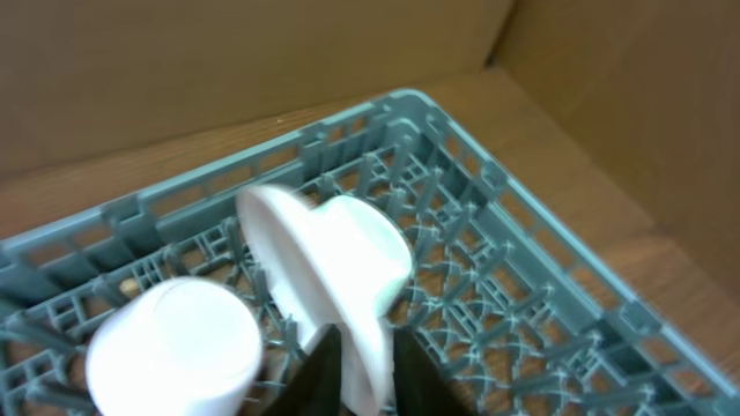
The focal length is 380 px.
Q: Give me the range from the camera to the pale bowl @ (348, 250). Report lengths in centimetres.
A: 30.7 cm.
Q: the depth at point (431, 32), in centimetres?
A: 56.0 cm.
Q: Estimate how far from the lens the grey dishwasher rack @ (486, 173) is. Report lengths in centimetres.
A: 41.9 cm.
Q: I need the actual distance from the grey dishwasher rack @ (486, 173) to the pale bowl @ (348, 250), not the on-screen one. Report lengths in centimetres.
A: 20.0 cm.
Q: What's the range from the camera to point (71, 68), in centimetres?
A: 36.3 cm.
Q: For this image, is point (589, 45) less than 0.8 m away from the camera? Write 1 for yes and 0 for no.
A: 1
